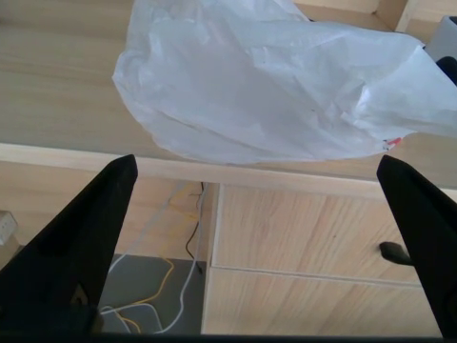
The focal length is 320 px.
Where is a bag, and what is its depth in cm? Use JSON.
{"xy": [352, 81], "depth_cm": 14.8}
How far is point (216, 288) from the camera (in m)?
0.40
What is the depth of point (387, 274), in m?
0.36
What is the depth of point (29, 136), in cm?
25.1
